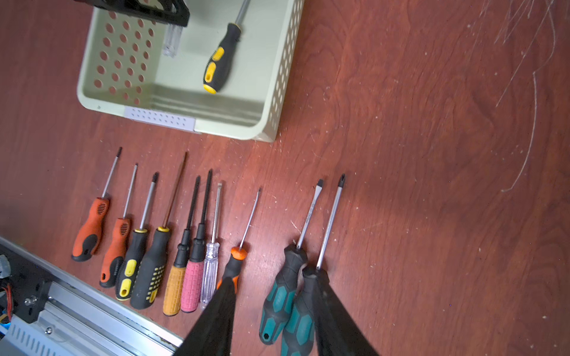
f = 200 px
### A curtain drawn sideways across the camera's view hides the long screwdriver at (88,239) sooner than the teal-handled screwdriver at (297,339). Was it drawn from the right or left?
left

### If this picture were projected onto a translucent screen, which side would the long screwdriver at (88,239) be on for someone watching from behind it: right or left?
right

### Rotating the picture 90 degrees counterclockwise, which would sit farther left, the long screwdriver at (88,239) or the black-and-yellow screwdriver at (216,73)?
the black-and-yellow screwdriver

